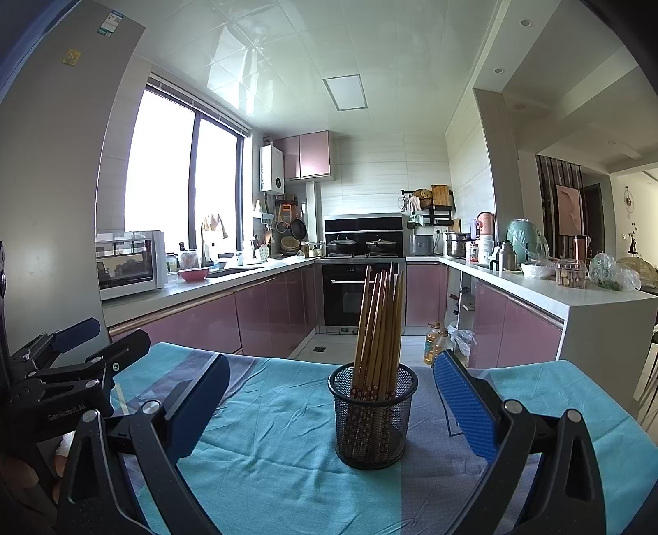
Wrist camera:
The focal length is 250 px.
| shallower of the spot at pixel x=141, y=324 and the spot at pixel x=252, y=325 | spot at pixel x=141, y=324 |
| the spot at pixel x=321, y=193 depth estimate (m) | 2.95 |
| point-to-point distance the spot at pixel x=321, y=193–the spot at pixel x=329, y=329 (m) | 1.62 |
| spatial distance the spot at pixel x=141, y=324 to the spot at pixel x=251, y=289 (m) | 0.77 |
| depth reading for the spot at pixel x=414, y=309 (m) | 2.38 |
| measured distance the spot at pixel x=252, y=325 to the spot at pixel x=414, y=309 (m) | 1.62 |
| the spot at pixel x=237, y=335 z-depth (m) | 1.23 |
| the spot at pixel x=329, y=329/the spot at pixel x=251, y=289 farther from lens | spot at pixel x=329, y=329 |
